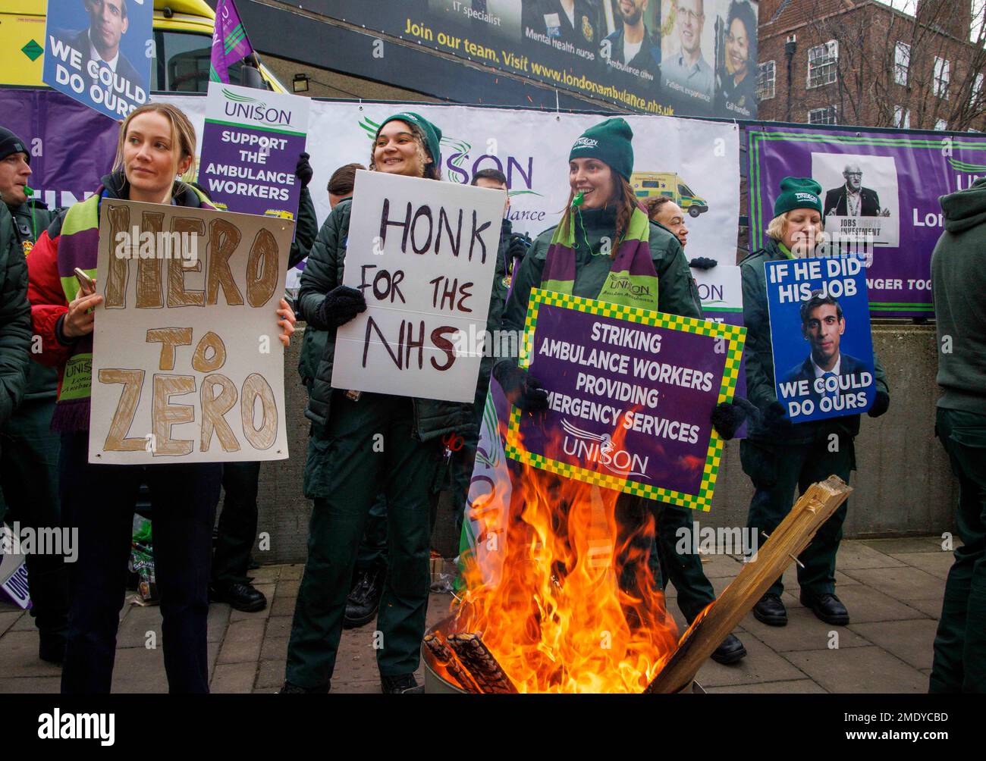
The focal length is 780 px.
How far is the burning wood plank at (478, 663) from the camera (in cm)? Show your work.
Edges: (457, 633), (503, 693)
True size ≈ 21.9 cm
Size in the image = √((503 - 457)² + (693 - 633)²) = 76 px
Distance = focal length × true size / size in the image = 780 × 21.9 / 76 = 224.8 cm
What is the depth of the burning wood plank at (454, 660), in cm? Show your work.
Edges: (426, 635), (479, 694)
True size ≈ 23.3 cm
Size in the image = √((479 - 426)² + (694 - 635)²) = 79 px
Distance = focal length × true size / size in the image = 780 × 23.3 / 79 = 230.1 cm
